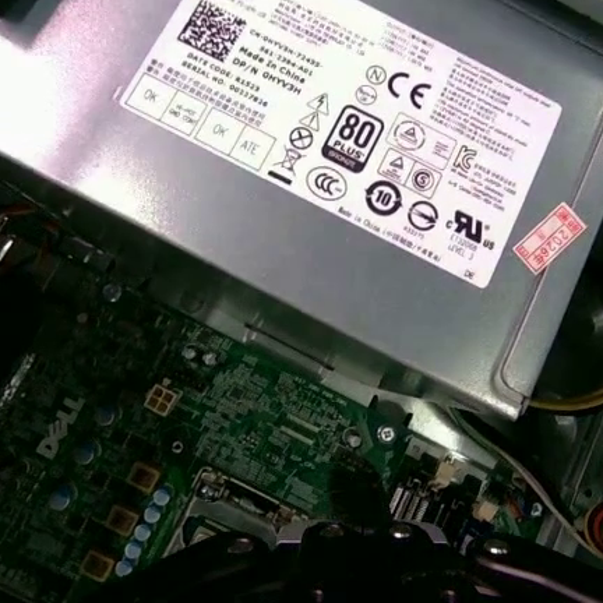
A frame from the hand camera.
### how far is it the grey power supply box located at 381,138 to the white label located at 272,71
1.0 inches

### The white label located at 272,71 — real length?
3.0 inches

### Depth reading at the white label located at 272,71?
4.2 inches

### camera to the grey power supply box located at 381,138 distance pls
4.2 inches

